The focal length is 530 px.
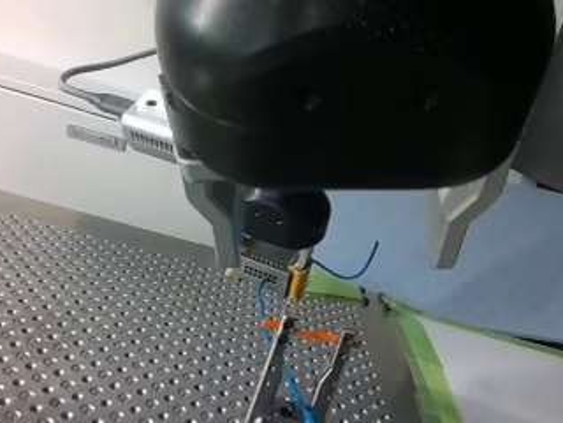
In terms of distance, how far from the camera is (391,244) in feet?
2.86

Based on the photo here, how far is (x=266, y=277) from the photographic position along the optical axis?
0.41 m

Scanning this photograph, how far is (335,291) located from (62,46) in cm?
86.7

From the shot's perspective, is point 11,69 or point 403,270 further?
point 11,69

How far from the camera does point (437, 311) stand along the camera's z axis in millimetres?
740

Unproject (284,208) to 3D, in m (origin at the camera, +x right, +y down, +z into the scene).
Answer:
(0.002, -0.002, 0.370)

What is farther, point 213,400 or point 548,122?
point 548,122

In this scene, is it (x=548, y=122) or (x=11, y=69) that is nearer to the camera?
(x=11, y=69)

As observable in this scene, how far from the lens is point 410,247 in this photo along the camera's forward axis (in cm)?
87.2

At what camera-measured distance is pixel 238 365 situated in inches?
18.07

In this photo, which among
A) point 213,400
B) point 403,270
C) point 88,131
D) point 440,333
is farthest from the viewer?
point 88,131

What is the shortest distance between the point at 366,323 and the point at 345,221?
31.3 cm

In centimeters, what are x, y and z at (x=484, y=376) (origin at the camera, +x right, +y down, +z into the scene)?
(22.5, 18.2, 58.2)

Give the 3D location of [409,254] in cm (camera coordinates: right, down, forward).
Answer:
(20.5, 6.9, 85.3)

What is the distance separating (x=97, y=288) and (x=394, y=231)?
0.54 meters

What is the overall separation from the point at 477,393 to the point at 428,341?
0.299 feet

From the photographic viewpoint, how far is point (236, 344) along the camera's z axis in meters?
0.49

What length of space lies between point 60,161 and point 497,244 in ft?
2.83

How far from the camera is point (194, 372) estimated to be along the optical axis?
1.419ft

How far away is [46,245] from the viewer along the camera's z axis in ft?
1.84

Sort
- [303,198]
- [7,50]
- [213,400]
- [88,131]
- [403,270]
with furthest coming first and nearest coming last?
[7,50]
[88,131]
[403,270]
[213,400]
[303,198]

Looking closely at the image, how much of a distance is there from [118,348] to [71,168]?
0.77 meters

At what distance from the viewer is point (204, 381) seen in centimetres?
42.5
